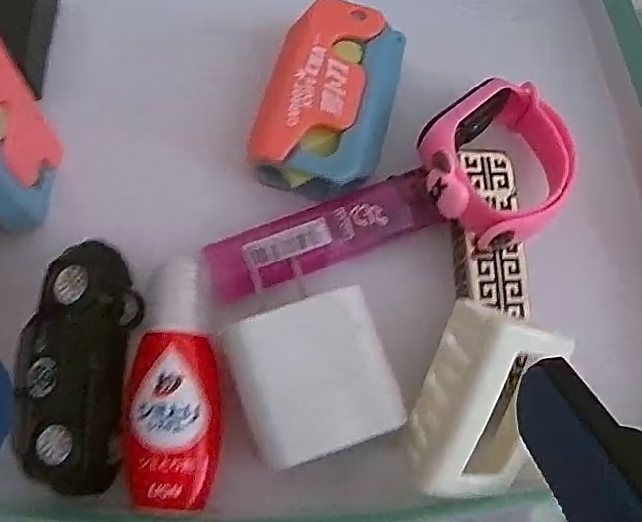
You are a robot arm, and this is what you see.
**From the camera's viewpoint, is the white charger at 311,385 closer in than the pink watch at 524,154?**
yes

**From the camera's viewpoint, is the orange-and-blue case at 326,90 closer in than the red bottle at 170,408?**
no

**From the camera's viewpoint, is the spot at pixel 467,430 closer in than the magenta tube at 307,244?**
yes

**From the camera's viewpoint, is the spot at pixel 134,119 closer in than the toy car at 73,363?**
no

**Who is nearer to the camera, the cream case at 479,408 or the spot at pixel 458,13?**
The cream case at 479,408 is closest.

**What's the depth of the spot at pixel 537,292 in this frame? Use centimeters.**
Estimated at 20.5 cm.

